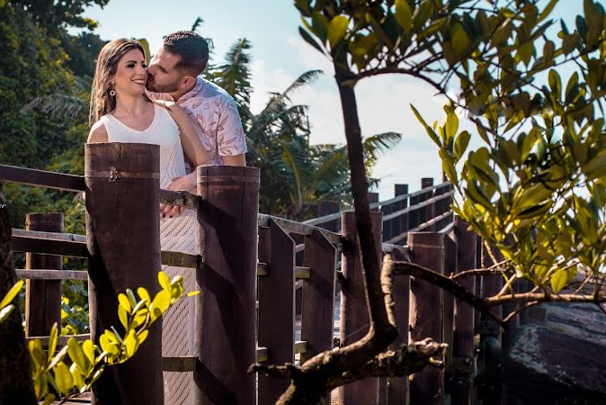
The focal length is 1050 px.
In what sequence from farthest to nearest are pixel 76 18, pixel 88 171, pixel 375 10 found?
pixel 76 18 → pixel 88 171 → pixel 375 10

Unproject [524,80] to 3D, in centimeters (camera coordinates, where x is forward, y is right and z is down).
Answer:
(183, 39, -21)

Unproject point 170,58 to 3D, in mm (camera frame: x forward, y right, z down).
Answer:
(4238, -531, -578)

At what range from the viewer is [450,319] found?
816 centimetres

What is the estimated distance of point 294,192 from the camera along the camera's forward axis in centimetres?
2095

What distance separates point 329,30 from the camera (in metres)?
1.58

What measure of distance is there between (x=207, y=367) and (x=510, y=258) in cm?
182

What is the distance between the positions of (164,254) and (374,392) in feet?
8.06

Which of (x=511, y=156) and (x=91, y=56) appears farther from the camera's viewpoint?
(x=91, y=56)

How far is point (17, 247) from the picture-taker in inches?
114

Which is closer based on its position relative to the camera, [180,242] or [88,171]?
[88,171]

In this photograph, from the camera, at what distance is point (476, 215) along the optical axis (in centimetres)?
206

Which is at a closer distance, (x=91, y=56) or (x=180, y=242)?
(x=180, y=242)

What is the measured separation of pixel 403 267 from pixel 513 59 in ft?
1.76

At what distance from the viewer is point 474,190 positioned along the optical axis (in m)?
1.81

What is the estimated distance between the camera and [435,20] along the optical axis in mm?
1720

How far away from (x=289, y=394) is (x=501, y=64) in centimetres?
75

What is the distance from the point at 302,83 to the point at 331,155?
1845 millimetres

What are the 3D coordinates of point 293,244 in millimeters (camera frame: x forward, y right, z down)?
(4306, -38, 171)

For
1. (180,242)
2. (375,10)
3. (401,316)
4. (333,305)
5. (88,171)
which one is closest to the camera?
(375,10)

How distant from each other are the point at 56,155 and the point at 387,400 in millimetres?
16978

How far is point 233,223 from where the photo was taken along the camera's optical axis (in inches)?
142

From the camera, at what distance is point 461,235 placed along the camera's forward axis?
8787 millimetres
